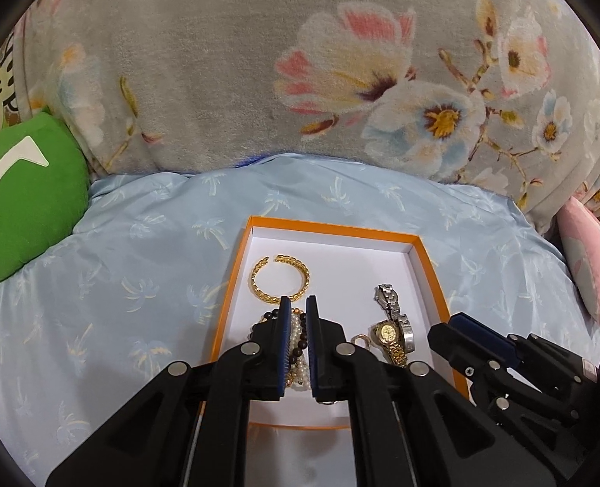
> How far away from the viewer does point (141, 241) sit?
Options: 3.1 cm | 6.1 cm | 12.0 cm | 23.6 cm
23.6 cm
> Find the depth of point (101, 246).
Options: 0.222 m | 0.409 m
0.222 m
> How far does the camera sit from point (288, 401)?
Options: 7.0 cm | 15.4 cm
15.4 cm
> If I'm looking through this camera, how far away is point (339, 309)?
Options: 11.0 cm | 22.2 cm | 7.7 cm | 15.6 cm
22.2 cm
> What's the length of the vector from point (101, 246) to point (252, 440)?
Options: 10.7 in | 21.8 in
10.7 in
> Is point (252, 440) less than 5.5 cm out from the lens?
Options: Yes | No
No
